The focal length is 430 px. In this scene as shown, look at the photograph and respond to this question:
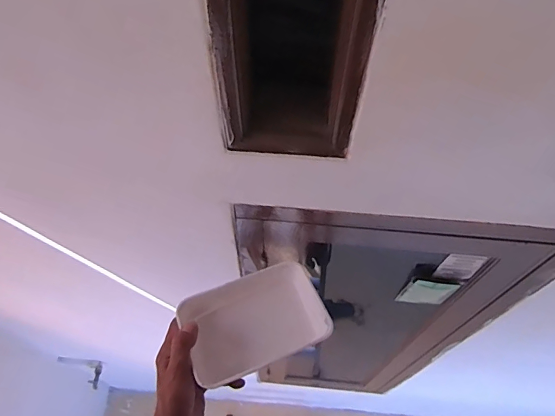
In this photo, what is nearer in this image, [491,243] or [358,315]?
[491,243]

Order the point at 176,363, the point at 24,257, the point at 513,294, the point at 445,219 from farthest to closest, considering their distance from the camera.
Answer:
the point at 24,257, the point at 513,294, the point at 445,219, the point at 176,363

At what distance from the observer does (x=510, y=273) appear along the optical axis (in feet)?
2.689

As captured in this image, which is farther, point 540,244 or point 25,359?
point 25,359

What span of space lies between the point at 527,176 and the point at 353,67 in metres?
0.304

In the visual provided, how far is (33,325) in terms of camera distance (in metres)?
1.667

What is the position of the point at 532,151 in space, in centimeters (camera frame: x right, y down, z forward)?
(31.2, -7.0, 53.1)

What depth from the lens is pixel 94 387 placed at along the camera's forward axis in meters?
1.944

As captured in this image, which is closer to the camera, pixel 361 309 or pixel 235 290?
pixel 235 290

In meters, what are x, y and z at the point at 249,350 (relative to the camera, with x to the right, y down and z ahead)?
(-0.034, 0.173, 0.524)

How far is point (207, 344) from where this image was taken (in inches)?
20.83

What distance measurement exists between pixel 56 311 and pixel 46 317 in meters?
0.037

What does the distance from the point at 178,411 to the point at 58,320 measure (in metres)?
1.518

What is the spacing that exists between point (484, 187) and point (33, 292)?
1605mm

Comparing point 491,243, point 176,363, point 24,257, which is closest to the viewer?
point 176,363

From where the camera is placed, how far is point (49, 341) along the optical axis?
1748 millimetres

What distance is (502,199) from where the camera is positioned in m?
0.616

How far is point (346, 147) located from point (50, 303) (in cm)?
157.1

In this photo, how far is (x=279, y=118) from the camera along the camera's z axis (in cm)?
54.7

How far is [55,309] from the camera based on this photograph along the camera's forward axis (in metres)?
1.716

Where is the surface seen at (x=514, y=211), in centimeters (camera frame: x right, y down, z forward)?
(34.7, 0.5, 63.4)

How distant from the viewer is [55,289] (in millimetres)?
1688

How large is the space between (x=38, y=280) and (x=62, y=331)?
11.51 inches
